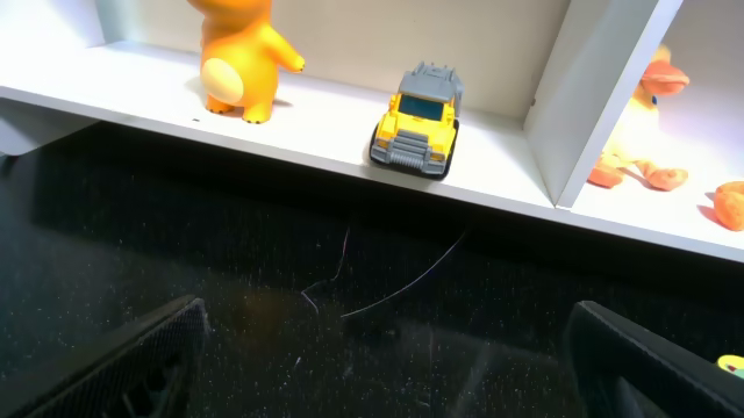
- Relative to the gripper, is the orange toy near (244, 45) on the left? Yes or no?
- yes
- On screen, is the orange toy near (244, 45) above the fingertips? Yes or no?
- yes
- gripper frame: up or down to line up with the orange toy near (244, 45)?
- up
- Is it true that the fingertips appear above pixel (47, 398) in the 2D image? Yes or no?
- yes
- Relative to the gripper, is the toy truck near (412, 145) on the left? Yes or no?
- no
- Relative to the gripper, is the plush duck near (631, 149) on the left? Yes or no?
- no
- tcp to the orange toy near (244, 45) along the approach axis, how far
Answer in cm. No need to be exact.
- 25 cm
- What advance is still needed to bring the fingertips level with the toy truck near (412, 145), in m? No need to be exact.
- 0.19 m
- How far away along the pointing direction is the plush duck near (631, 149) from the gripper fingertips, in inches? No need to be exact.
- 10 in
